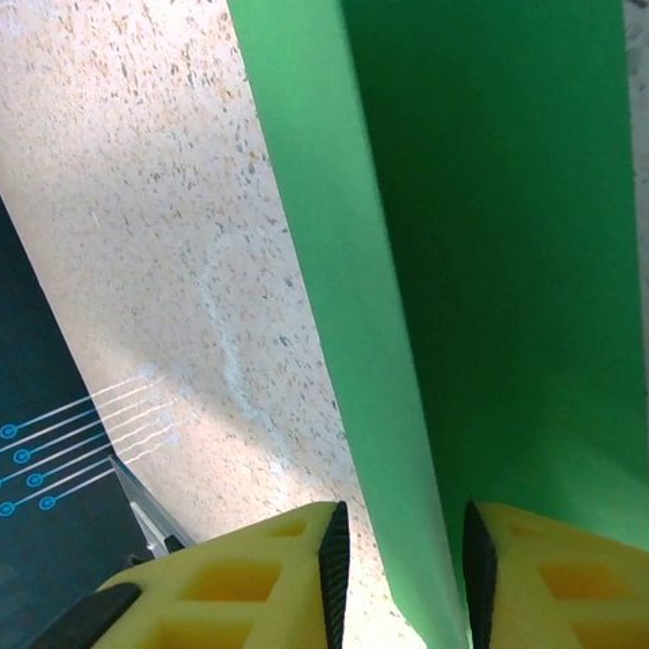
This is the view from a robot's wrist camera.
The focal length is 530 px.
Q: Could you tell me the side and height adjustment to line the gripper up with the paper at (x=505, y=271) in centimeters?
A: Right by 1.5 centimeters, then up by 4.5 centimeters.
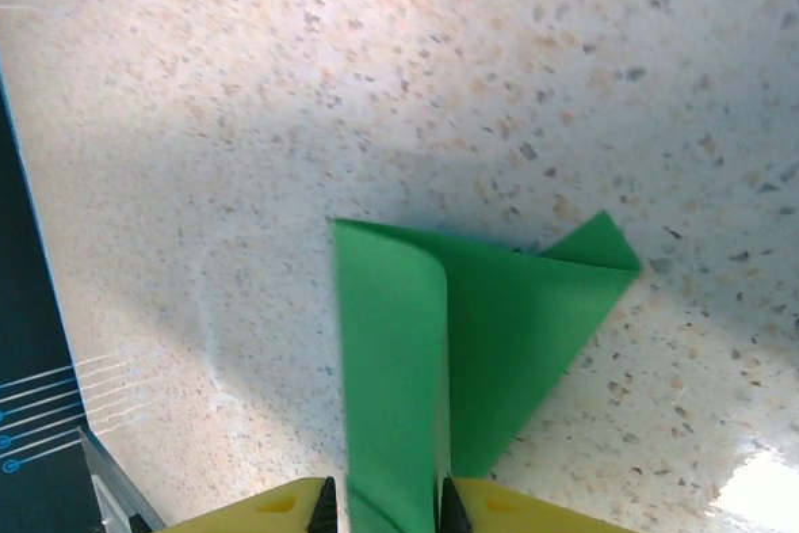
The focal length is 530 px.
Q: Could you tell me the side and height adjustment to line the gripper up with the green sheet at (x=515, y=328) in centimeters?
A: Right by 3.3 centimeters, then up by 0.6 centimeters.
